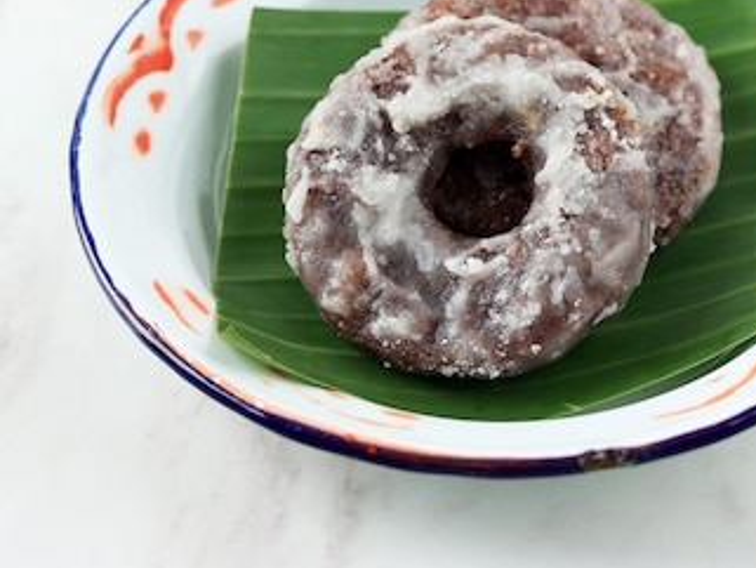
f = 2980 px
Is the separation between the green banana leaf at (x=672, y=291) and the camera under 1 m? Yes.
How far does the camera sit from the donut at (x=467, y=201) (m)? About 0.590 m.
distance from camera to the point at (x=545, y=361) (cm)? Its depth is about 56.2 cm.
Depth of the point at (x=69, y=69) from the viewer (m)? It's about 0.662 m away.
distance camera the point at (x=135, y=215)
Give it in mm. Looks like 582 mm.
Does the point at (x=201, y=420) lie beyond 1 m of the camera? No.
